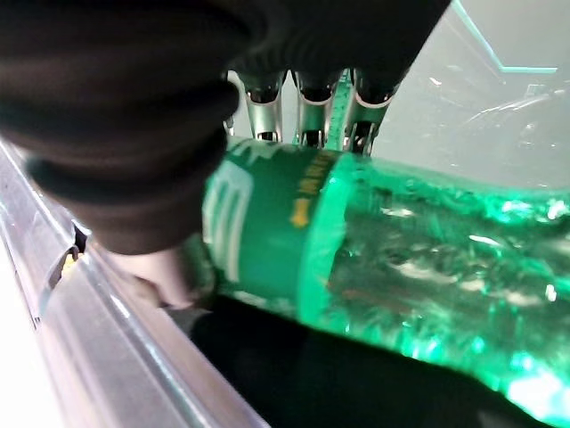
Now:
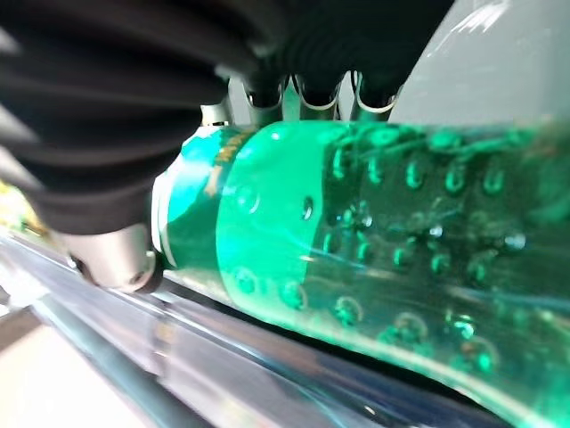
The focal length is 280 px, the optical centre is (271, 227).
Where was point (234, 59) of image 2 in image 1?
on the gripper
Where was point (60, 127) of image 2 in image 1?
on the gripper
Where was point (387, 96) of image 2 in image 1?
on the gripper
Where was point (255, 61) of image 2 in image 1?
on the gripper
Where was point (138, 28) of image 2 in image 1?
on the gripper
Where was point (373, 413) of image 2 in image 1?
out of view
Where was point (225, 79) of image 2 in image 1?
on the gripper
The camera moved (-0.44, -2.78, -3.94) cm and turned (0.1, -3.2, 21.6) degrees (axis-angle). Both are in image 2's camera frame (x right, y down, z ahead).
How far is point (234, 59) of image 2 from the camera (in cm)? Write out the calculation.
In image 1: it moves with the camera, so can't triangulate
Depth ≈ 5.7 cm
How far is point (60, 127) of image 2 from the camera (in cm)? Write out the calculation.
In image 1: it moves with the camera, so can't triangulate
Depth ≈ 4.8 cm
